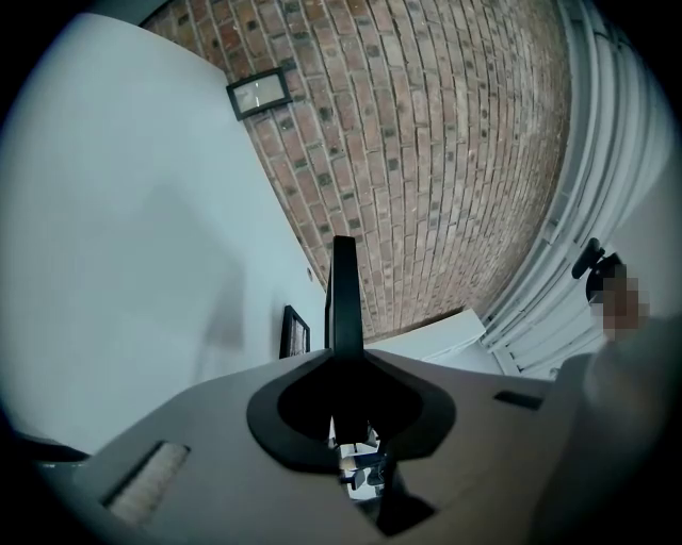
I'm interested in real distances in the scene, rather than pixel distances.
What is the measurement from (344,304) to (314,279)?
0.63 meters

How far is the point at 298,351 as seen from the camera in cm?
33.2

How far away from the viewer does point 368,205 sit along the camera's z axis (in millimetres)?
579

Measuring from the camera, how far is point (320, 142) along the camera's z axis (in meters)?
0.41

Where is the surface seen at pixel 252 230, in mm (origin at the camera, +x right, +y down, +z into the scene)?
(-193, -84, 304)

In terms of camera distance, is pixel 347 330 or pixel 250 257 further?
pixel 250 257

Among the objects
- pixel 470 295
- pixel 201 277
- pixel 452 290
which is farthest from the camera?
pixel 470 295

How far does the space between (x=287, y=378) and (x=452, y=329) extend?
163.5cm

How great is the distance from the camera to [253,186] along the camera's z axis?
343mm

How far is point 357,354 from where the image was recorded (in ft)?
0.31

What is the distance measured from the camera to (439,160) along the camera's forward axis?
0.48 meters

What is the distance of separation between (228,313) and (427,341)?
4.904ft

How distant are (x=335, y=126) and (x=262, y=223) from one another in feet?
1.17

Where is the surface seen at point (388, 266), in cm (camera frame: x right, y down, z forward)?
(22.8, -2.2, 82.2)

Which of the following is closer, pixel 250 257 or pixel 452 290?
pixel 250 257

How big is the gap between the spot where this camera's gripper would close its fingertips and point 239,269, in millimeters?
227

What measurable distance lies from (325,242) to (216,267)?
1.627ft

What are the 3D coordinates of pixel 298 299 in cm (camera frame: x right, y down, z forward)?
(-13.5, 8.5, 46.1)

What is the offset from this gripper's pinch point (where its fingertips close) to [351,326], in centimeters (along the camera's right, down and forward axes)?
(-0.4, -1.8, -1.0)

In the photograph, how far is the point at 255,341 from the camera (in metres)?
0.22

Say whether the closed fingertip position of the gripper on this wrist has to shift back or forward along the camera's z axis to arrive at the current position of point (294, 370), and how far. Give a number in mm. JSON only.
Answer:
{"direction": "back", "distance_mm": 37}

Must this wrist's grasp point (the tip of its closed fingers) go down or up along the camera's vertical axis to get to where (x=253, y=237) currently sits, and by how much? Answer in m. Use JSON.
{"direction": "up", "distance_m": 0.121}

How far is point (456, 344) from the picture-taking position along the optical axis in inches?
45.93

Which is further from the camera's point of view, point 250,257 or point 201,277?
point 250,257

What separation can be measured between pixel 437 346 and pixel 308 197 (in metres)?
1.46

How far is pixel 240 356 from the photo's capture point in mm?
182

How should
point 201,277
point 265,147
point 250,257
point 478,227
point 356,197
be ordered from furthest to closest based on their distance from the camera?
point 478,227, point 356,197, point 265,147, point 250,257, point 201,277
